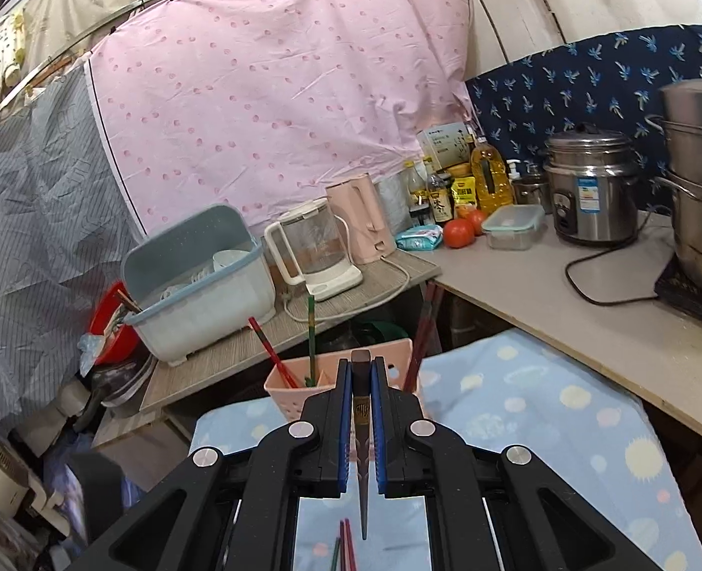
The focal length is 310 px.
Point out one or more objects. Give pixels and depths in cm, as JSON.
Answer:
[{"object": "dark brown chopstick", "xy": [361, 427], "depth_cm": 11.8}, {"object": "pink basket", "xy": [286, 392], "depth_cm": 35.1}]

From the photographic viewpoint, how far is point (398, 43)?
0.846 metres

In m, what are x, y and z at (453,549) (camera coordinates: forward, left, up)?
(0.036, -0.017, -0.045)

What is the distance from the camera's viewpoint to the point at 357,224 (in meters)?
0.835

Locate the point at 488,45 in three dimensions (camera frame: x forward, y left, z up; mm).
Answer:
(853, -525, 951)

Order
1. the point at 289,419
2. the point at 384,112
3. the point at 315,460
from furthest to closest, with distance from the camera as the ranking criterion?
the point at 384,112
the point at 289,419
the point at 315,460

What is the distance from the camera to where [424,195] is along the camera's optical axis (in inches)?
41.73

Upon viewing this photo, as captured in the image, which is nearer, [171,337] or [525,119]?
[171,337]

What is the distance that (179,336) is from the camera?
0.674m

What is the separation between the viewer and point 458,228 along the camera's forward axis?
0.815 m

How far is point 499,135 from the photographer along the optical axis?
1.011m

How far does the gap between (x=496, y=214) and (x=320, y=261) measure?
0.495 metres

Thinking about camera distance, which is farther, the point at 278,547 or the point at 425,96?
the point at 425,96

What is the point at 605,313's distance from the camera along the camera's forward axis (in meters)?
0.388

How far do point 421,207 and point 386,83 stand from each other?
18.90 inches

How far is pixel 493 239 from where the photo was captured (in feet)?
2.405

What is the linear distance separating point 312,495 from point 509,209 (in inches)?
34.98

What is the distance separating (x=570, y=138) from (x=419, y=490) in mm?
738
